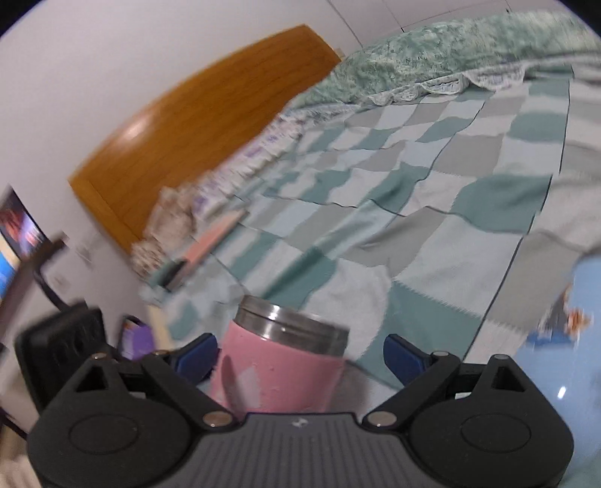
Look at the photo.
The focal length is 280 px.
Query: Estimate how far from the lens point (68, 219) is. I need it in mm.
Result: 1034
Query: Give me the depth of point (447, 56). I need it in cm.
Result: 57
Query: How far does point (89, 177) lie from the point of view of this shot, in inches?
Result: 39
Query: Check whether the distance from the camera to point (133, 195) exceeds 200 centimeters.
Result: nope
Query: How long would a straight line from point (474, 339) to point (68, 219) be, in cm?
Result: 161
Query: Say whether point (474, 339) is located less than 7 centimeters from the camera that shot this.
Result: nope
